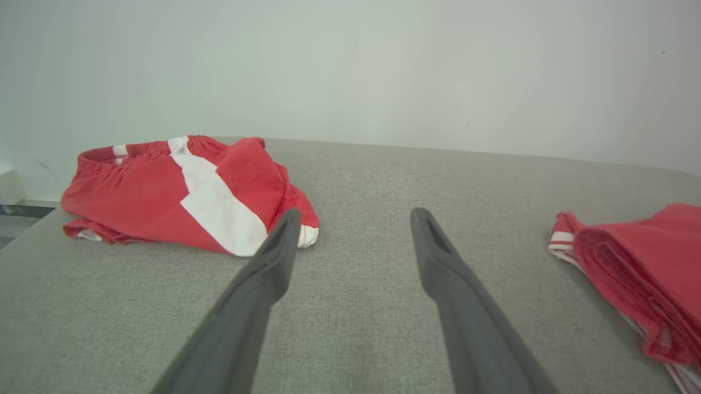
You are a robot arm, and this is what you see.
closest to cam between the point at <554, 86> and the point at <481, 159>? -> the point at <481, 159>
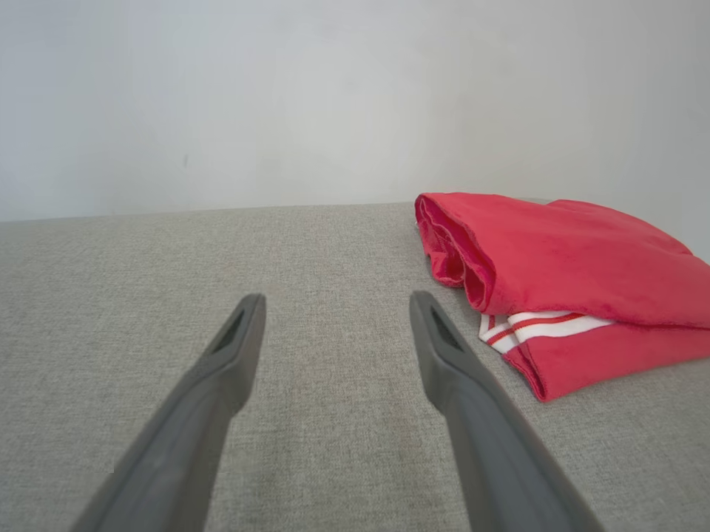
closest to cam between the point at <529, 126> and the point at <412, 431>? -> the point at <412, 431>
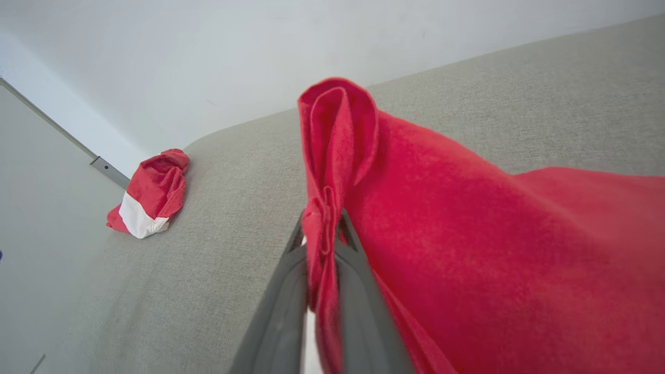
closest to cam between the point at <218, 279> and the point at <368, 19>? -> the point at <218, 279>
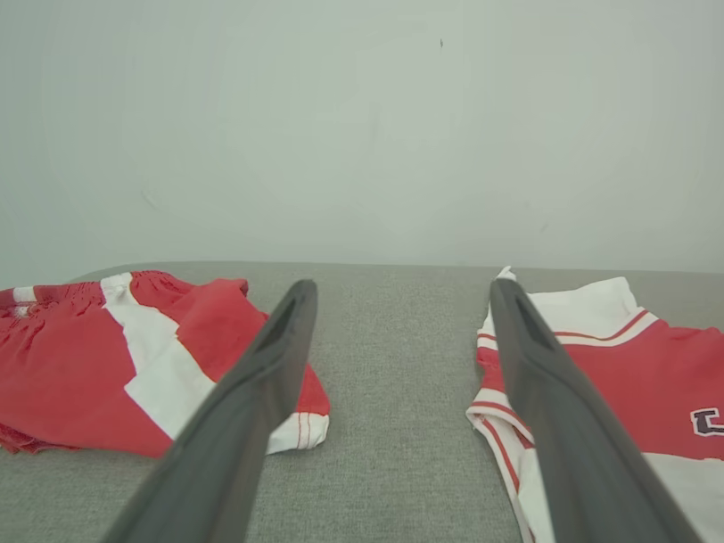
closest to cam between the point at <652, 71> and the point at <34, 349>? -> the point at <34, 349>
